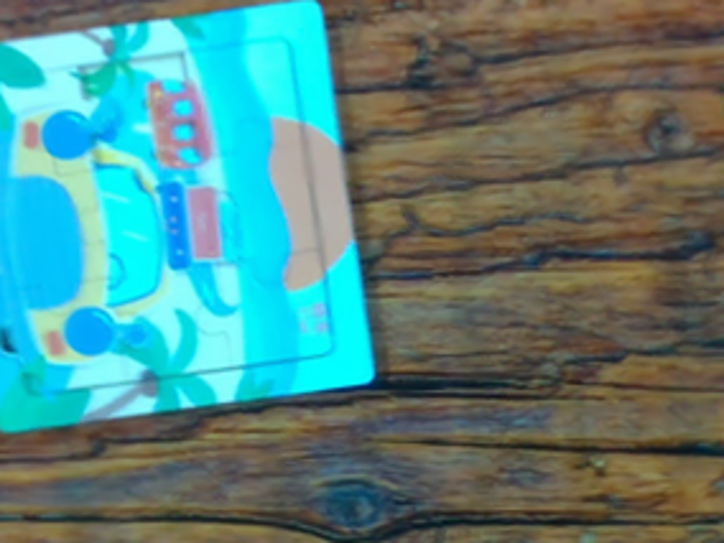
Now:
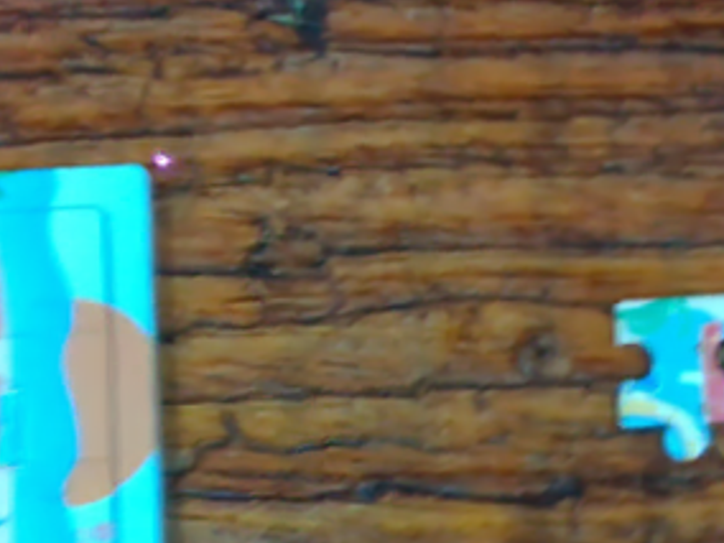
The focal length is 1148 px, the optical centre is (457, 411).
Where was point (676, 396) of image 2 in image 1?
out of view
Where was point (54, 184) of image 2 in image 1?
[243, 22]
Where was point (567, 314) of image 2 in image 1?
[686, 96]
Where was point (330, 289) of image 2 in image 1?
[482, 93]
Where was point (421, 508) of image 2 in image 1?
[579, 270]
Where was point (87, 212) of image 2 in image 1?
[274, 44]
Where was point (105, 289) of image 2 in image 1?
[297, 108]
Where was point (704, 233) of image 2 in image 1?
out of view
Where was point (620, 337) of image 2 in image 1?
out of view
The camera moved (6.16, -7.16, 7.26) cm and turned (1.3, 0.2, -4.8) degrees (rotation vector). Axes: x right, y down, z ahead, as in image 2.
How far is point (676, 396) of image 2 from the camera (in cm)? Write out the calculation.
Match in image 1: out of view, so can't triangulate
Estimated depth ≈ 36.9 cm
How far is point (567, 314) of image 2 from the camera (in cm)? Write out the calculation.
Match in image 1: (686, 96)
Lens distortion: small
Without the rotation = (686, 96) rotated by (-1.3, -0.2, 4.8) degrees = (705, 144)
Parallax in y = 144 − 314 = -170 px
Pixels from centre = 144 − 411 = -267 px
Depth = (focal length × move down − pixels from centre × move ahead) / parallax = (1148 × (-7.16) − (-267) × 7.26) / (-170) = (-8219.68 − (-1938.42)) / (-170) = -6281.26 / (-170) = 36.9 cm
